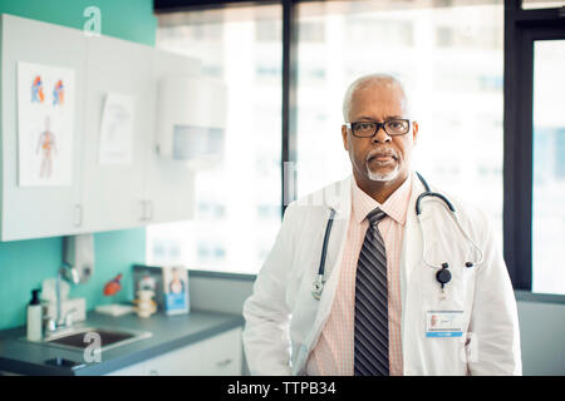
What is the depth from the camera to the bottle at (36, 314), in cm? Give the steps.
Edges: (35, 288), (34, 341)
Physical size across the view ~ 20.8 cm
Size in pixels = sqrt((35 - 34)**2 + (341 - 288)**2) = 53 px
Focal length ~ 580 px
Distance from the camera = focal length * physical size / size in pixels = 580 * 20.8 / 53 = 227.6 cm
